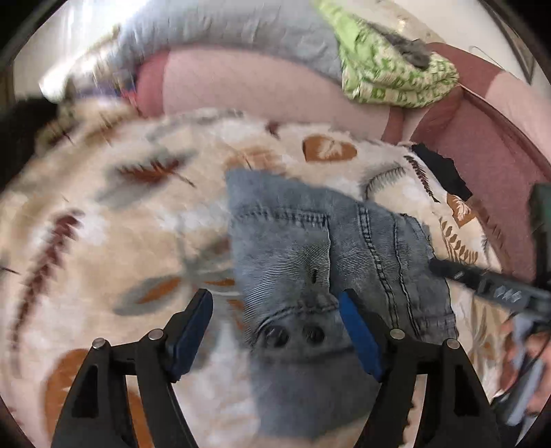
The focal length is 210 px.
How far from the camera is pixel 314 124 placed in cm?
46.7

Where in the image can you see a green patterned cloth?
[393,72]

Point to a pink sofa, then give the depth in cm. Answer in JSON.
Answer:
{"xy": [275, 90], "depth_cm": 40.4}

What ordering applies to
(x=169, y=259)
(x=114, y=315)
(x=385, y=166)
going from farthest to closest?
(x=385, y=166), (x=169, y=259), (x=114, y=315)

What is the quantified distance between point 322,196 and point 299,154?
0.569 feet

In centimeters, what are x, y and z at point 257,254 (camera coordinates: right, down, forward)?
(-1.1, 1.2, 13.9)

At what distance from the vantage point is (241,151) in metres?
0.303

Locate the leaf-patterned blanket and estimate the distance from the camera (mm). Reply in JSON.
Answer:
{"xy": [103, 241], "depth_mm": 164}

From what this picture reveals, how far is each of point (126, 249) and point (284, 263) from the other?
15.2 centimetres

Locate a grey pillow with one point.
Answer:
(224, 31)

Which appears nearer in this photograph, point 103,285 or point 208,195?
point 103,285

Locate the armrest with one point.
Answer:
(496, 155)

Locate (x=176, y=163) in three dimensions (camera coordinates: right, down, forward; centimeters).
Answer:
(-13.6, -10.2, 25.9)

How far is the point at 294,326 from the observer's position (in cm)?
11.2

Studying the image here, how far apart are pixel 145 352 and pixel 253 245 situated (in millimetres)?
99

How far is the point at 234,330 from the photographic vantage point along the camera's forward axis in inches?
5.96

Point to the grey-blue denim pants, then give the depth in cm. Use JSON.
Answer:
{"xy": [310, 261], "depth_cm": 14.9}

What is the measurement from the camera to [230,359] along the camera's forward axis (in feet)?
0.446

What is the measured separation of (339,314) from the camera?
5.08 inches

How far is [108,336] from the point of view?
0.381 feet

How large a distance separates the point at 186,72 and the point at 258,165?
0.327 m

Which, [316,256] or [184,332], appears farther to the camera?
[316,256]

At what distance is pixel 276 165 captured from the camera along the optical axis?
0.966 ft
